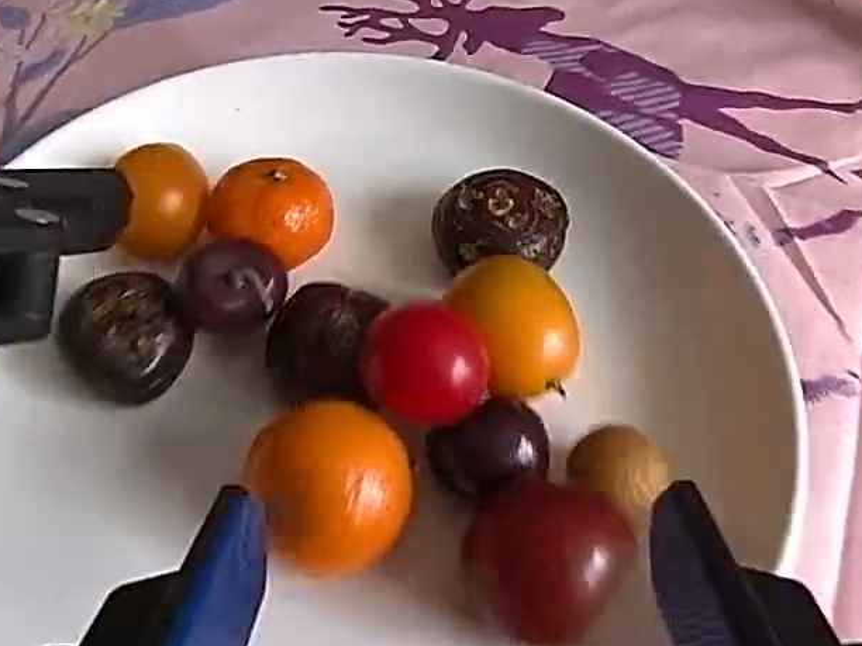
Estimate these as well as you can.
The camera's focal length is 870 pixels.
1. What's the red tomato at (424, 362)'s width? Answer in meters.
About 0.031 meters.
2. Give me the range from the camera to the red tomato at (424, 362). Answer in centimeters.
The camera is 20.2 centimeters from the red tomato at (424, 362).
